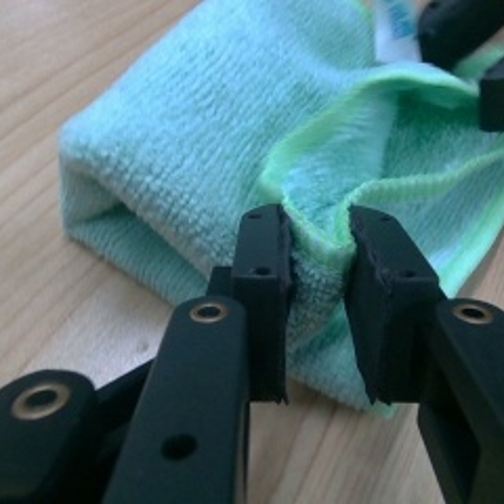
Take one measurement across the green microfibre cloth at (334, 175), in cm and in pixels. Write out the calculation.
Physical size ≈ 11.1 cm
Edge pixels: (141, 56), (477, 264)
Size in pixels = sqrt((477 - 141)^2 + (264 - 56)^2) = 395 px
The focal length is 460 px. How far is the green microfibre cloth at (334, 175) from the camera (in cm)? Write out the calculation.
Depth = focal length * physical size / size in pixels = 460 * 11.1 / 395 = 12.9 cm
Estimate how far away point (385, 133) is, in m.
0.14
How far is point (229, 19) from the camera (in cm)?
14.0
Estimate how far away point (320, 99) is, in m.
0.14
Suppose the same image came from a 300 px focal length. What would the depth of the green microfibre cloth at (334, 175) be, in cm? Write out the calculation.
Depth = focal length * physical size / size in pixels = 300 * 11.1 / 395 = 8.4 cm
